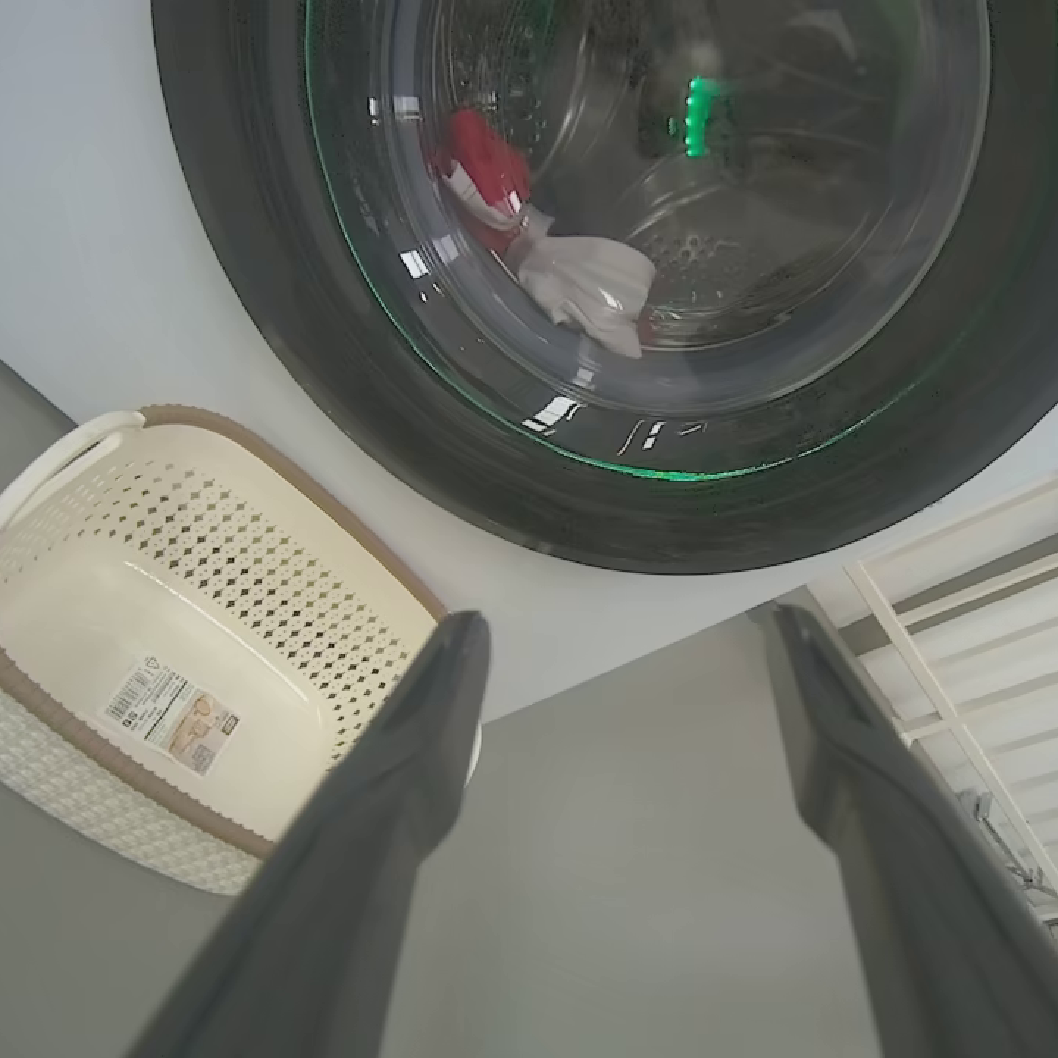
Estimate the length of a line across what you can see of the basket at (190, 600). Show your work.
True size ≈ 24.5 cm
Endpoints: (38, 804), (292, 465)
Apparent size = sqrt((292 - 38)^2 + (804 - 465)^2) = 424 px
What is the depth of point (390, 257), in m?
0.400
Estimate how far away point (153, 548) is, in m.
0.517
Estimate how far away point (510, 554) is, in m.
0.541
